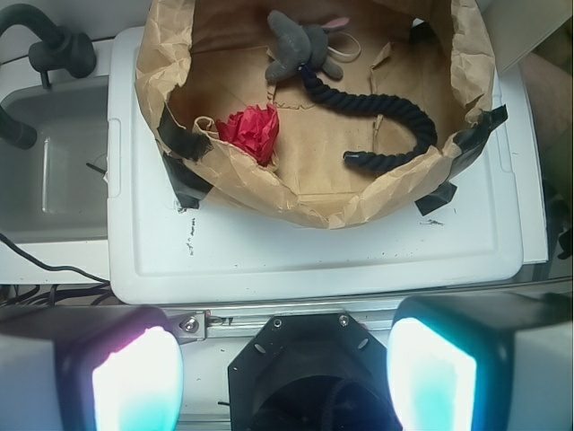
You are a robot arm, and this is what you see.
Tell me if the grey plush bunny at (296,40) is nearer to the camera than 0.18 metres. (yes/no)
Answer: no
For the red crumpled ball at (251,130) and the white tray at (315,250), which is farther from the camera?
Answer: the white tray
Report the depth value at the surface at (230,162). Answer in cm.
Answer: ~16.7 centimetres
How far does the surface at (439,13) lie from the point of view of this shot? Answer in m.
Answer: ~0.217 metres
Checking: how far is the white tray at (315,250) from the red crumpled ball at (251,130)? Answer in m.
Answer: ~0.127 metres
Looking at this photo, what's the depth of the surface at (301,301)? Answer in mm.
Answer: ~282 millimetres
